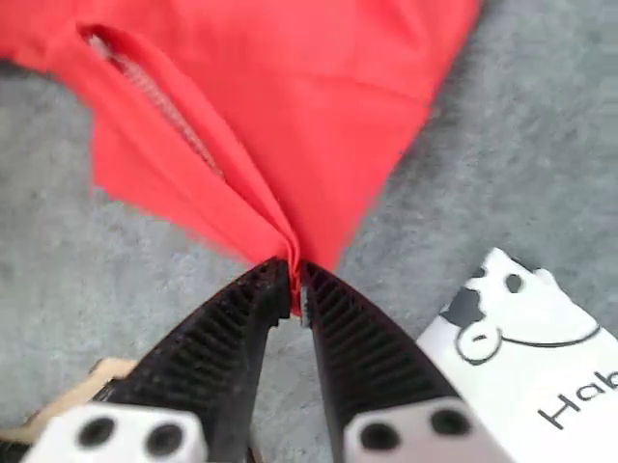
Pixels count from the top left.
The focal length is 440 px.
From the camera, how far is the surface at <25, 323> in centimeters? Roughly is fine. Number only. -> 23
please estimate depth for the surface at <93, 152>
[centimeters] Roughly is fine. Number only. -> 20
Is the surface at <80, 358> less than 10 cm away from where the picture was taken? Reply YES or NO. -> NO
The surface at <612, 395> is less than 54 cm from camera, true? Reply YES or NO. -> YES
